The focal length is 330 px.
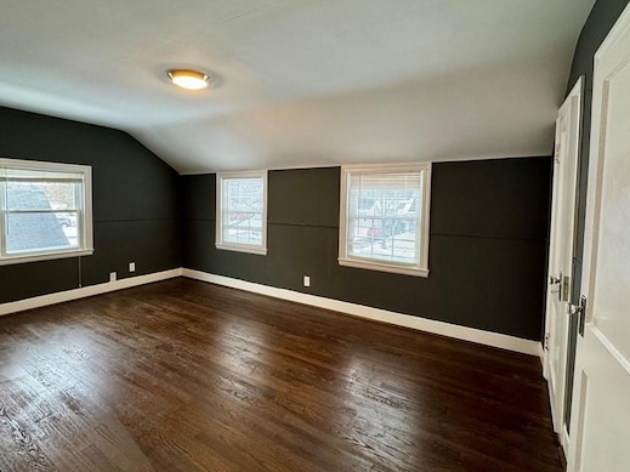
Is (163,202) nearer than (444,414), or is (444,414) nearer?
(444,414)

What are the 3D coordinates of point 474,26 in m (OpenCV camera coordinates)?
(0.88, -1.17, 1.80)

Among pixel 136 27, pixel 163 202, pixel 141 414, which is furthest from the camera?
pixel 163 202

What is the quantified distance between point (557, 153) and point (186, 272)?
5.55 meters

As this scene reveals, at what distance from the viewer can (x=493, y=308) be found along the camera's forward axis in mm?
3439

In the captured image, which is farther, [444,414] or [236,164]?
[236,164]

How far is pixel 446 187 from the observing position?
3.60 metres

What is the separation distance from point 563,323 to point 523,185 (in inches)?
63.0

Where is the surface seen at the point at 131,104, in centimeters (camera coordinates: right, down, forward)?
(-200, -144, 342)

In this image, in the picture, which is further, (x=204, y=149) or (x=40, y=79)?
(x=204, y=149)

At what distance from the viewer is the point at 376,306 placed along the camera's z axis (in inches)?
161

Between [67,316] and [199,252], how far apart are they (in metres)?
2.17

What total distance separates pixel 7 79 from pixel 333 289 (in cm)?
396

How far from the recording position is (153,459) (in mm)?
1845

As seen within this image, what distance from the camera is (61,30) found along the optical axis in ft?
6.13

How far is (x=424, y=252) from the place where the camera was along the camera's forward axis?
12.3 feet

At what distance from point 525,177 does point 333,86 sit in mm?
2053

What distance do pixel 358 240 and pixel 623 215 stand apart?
321cm

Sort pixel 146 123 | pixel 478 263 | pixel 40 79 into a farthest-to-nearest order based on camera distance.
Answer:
pixel 146 123 → pixel 478 263 → pixel 40 79

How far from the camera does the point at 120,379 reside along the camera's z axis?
8.53ft

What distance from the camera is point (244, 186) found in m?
5.19

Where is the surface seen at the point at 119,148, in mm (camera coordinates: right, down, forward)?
(-2960, -1331, 4772)

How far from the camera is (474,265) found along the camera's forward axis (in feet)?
11.5
